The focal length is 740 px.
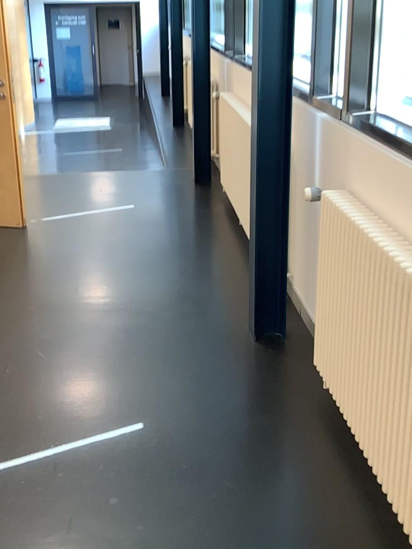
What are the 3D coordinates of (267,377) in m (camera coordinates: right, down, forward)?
(0.26, 0.44, 3.23)

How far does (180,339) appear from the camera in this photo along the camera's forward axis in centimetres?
358

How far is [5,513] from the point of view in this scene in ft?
7.82

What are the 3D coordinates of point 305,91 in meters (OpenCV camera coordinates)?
(0.42, -0.78, 3.14)

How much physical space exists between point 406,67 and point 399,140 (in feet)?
2.15

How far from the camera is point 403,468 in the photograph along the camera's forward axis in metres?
2.14

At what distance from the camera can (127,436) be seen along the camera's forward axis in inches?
110

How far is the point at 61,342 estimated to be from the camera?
3.54m

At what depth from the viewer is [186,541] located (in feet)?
7.45

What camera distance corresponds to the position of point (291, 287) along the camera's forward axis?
4020 millimetres

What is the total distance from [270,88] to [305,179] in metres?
0.63

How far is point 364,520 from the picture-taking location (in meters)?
2.35

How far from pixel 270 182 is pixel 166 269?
93 centimetres

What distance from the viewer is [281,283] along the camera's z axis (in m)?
3.86

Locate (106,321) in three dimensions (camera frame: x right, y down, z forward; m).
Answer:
(-0.50, 0.24, 3.76)
